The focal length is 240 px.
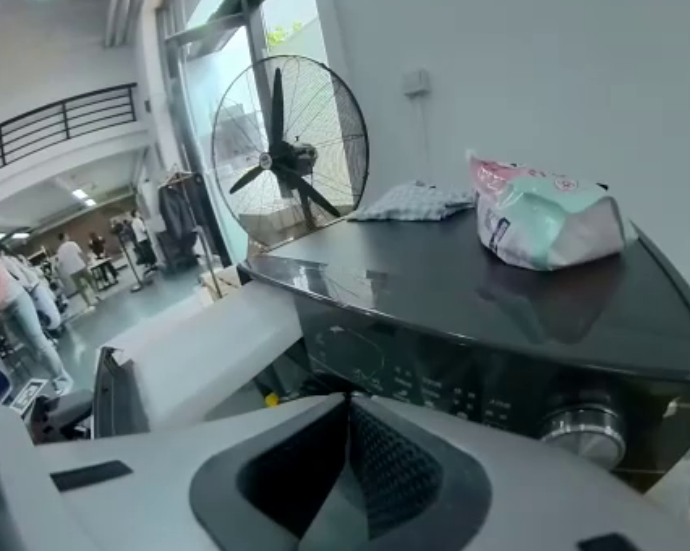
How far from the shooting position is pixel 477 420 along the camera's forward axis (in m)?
0.16

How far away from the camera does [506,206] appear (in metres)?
0.22

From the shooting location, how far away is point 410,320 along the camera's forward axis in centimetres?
17.7

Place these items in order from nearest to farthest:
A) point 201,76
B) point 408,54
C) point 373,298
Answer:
point 373,298 → point 408,54 → point 201,76

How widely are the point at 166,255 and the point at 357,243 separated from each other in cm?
473.4

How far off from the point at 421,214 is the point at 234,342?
1.224 feet

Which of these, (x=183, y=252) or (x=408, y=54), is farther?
(x=183, y=252)

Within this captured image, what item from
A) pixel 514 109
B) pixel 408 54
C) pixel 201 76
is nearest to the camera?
pixel 514 109

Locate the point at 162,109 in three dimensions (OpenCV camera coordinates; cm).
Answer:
(-291.7, -264.5, 293.7)

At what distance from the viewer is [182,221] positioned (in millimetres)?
2779

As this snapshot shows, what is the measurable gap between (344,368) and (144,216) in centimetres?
536.6

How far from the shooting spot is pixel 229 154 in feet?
5.92

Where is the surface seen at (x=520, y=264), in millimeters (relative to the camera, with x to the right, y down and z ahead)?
(172, -11, 208)

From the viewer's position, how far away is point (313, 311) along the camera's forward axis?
0.838 feet

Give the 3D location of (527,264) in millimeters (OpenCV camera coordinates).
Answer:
(174, -10, 200)

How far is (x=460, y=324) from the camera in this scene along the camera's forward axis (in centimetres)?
15.9

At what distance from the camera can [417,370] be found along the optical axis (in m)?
0.18

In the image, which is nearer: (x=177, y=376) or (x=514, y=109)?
(x=177, y=376)

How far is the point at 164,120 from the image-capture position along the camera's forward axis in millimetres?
3001

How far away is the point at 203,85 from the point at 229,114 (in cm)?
37.7

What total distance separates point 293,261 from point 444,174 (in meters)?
0.73

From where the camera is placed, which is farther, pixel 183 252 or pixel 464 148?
pixel 183 252

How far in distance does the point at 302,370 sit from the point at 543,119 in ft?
2.96
